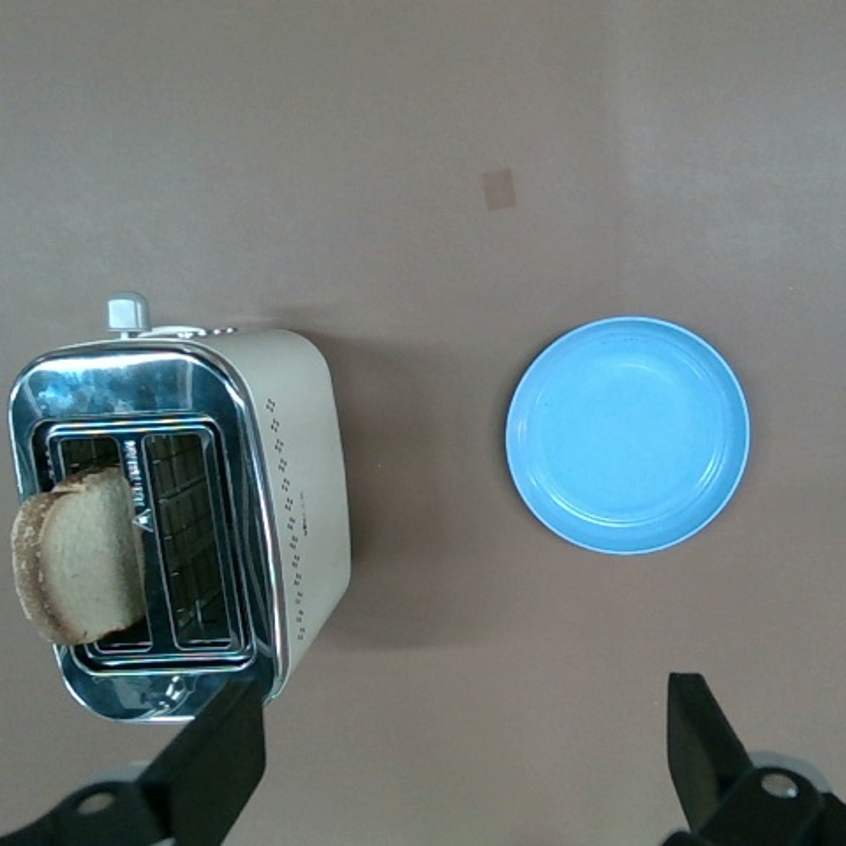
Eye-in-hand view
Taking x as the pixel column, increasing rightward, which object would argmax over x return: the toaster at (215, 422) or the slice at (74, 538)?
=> the toaster
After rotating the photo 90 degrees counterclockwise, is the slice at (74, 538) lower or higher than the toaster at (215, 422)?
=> lower
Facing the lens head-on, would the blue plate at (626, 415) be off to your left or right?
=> left
